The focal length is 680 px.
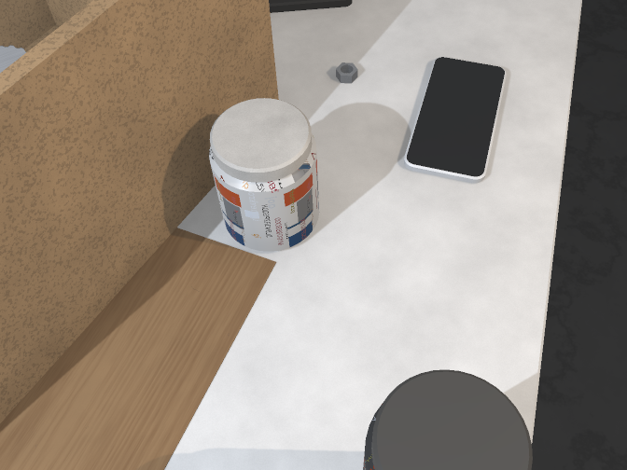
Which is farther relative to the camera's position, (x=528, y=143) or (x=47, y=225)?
(x=528, y=143)

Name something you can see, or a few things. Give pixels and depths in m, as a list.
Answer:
- jar (265, 173): 0.489 m
- nut (346, 69): 0.691 m
- phone (456, 120): 0.640 m

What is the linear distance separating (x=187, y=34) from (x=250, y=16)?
0.079 m

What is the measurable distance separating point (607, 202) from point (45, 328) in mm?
1259

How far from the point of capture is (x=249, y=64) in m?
0.577

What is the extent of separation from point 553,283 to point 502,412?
3.499ft

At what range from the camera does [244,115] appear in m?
0.518

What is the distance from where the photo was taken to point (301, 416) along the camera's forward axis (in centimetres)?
48.8

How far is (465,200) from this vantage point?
0.595 metres

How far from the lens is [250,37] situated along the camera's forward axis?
0.560 m

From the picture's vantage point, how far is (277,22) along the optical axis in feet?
2.444

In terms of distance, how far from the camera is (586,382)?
120.9cm

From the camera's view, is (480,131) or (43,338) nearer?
(43,338)

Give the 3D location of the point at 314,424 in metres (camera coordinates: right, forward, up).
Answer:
(0.001, 0.484, -0.135)

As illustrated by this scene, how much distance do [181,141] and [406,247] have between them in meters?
0.203

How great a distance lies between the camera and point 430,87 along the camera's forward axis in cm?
66.7

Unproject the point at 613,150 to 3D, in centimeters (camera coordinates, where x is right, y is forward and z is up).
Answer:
(67.3, 152.2, 19.0)

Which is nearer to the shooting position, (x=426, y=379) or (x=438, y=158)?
(x=426, y=379)
